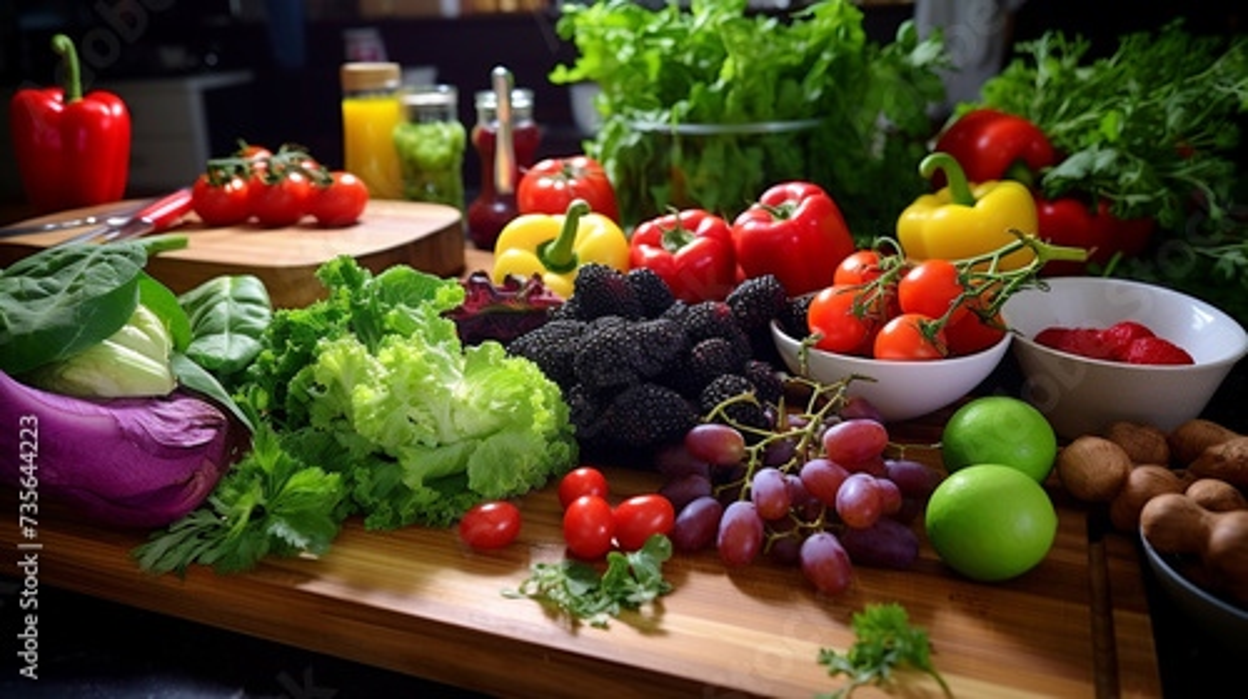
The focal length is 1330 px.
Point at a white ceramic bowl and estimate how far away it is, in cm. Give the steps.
Location: (897, 375)
Edges: (784, 363), (979, 383)
Apparent span = √((979 - 784)² + (383 - 363)²) = 196 px
Actual span ≈ 11.1 cm
Depth = focal length · actual span / apparent span = 1330 · 11.1 / 196 = 75.3 cm
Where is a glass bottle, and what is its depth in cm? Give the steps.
Location: (490, 156)
Edges: (485, 248), (512, 91)
Apparent span = √((512 - 485)² + (248 - 91)²) = 159 px
Actual span ≈ 13.6 cm
Depth = focal length · actual span / apparent span = 1330 · 13.6 / 159 = 113.8 cm
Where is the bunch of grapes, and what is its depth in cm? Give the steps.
Location: (797, 490)
Edges: (657, 468), (927, 498)
Apparent span = √((927 - 657)² + (498 - 468)²) = 272 px
Actual span ≈ 13.9 cm
Depth = focal length · actual span / apparent span = 1330 · 13.9 / 272 = 68.0 cm
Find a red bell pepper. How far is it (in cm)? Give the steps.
Location: (71, 141)
Edges: (56, 36), (81, 205)
Apparent span = √((81 - 56)² + (205 - 36)²) = 171 px
Actual span ≈ 14.8 cm
Depth = focal length · actual span / apparent span = 1330 · 14.8 / 171 = 115.1 cm
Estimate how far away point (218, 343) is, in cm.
75.1
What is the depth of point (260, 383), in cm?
74.6
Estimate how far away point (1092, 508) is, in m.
0.717
